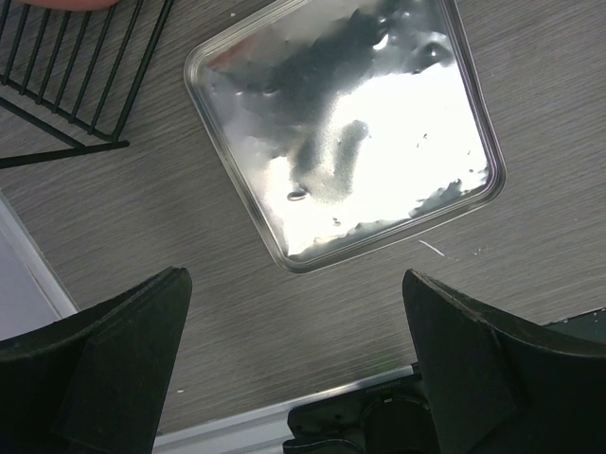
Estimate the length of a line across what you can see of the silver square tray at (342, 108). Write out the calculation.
Physical size ≈ 19.0 cm
Edge pixels: (224, 162), (473, 70)
Size in the image = √((473 - 224)² + (162 - 70)²) = 265 px
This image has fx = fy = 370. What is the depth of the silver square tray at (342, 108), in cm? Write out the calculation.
Depth = focal length × physical size / size in the image = 370 × 19.0 / 265 = 26.5 cm
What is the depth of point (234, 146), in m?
0.28
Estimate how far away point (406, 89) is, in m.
0.26
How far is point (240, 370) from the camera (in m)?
0.35
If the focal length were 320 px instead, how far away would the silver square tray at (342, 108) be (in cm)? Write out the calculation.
Depth = focal length × physical size / size in the image = 320 × 19.0 / 265 = 22.9 cm
